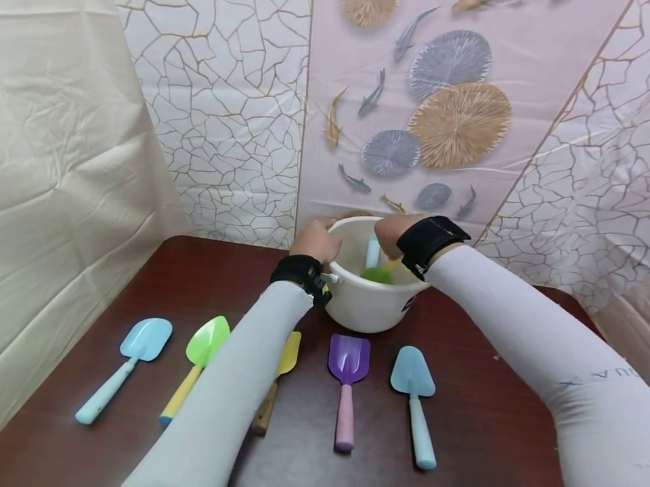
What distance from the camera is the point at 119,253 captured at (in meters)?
0.632

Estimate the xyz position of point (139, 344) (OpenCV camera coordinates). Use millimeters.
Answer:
(-319, 194, 542)

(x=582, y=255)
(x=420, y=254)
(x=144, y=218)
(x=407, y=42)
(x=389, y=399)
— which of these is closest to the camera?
(x=420, y=254)

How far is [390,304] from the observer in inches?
22.72

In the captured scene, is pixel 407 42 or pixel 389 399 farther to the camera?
pixel 389 399

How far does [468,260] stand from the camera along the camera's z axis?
1.231 feet

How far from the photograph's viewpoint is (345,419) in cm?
47.7

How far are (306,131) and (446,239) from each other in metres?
0.336

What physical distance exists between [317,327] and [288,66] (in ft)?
1.642

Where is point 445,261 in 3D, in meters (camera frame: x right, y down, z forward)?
(0.139, 0.023, 0.389)

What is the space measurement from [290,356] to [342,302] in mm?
136

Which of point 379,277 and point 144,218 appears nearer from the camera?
point 379,277

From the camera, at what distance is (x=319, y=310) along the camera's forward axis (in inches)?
24.68

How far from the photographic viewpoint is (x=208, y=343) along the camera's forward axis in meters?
0.562

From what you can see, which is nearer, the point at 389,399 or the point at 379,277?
the point at 389,399

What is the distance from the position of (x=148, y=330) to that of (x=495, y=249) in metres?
0.712

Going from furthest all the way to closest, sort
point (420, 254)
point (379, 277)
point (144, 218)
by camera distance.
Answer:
point (144, 218), point (379, 277), point (420, 254)

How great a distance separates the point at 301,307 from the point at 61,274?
15.37 inches

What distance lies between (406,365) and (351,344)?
9.9 centimetres

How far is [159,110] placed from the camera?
53.7 cm

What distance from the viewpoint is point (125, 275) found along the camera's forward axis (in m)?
0.671

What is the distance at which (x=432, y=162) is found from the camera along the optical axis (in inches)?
23.11

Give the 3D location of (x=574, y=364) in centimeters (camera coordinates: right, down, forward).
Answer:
(20.8, 11.2, 28.9)
